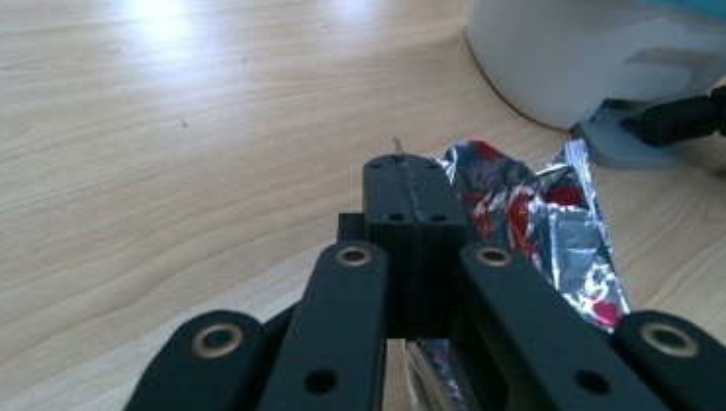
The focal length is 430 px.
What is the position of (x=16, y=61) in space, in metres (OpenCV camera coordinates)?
(-0.211, -0.088, 0.258)

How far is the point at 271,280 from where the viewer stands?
19.0 centimetres

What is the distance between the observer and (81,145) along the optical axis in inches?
8.78

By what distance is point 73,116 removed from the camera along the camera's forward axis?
23.6 cm

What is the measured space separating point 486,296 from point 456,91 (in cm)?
27.4

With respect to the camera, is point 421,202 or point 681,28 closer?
point 421,202

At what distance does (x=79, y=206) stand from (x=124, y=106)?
76 mm

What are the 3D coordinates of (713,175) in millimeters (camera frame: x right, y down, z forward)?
(255, -22, 302)

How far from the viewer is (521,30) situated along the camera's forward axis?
285 mm

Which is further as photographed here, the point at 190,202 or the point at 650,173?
the point at 650,173

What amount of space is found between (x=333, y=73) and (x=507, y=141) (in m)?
0.132

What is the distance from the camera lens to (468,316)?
0.078 meters

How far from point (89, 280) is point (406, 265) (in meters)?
0.152

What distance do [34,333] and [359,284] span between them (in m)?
0.156

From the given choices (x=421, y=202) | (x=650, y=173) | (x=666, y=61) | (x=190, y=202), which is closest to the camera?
(x=421, y=202)

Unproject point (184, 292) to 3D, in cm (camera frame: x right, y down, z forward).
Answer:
(-7.5, 3.7, 18.0)

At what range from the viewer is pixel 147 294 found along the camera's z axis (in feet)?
0.582

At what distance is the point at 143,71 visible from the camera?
0.271 meters

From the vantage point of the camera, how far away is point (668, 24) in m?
0.233

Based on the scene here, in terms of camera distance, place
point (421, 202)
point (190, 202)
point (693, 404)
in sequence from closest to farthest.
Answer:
1. point (693, 404)
2. point (421, 202)
3. point (190, 202)

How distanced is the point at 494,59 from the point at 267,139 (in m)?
0.187

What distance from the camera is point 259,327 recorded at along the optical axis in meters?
0.063
